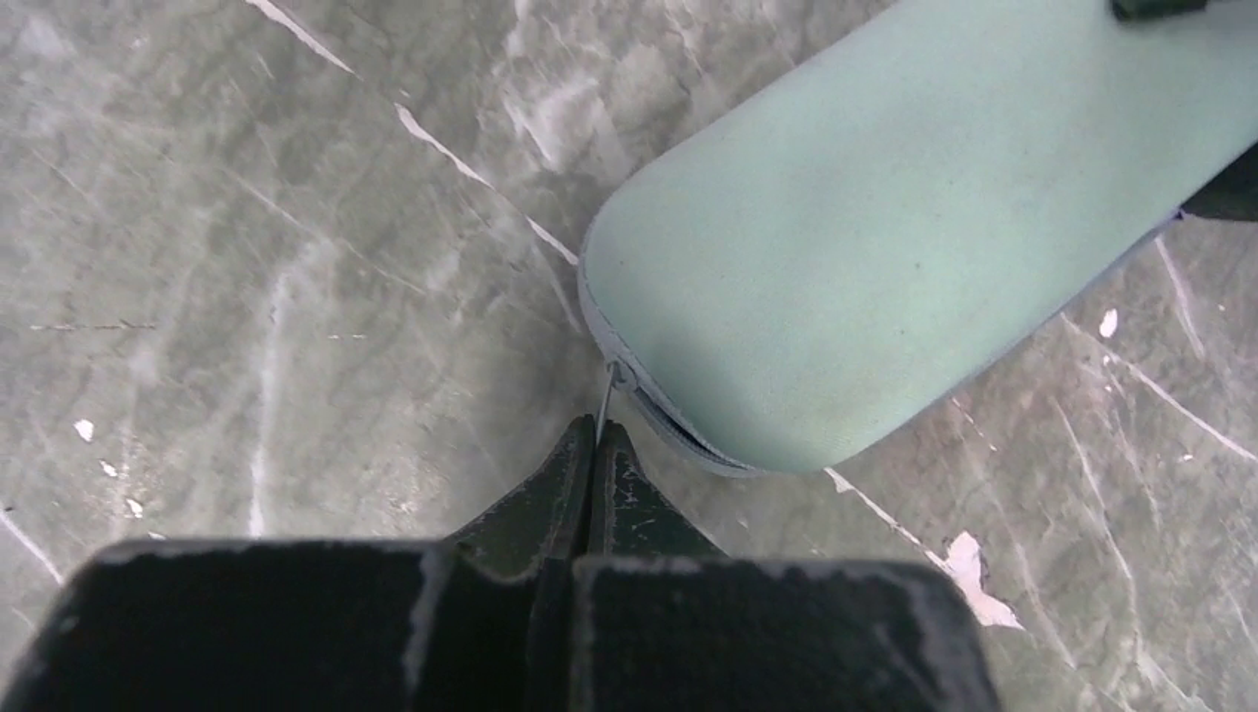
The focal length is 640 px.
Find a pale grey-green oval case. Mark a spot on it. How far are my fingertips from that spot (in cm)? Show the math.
Where the fingertips would meet: pixel (601, 435), depth ≈ 14.9 cm
Pale grey-green oval case: pixel (920, 223), depth ≈ 11.0 cm
Ahead = object depth - fingertip depth = 11.0 - 14.9 = -3.9 cm
Right of the fingertips ≈ 5.7 cm
Down from the fingertips ≈ -4.1 cm
Total distance = √(ahead² + right² + down²) = √((-3.9)² + 5.7² + (-4.1)²) = 8.0 cm
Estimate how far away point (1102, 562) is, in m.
0.181
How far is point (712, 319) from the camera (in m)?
0.110
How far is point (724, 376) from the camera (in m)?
0.111
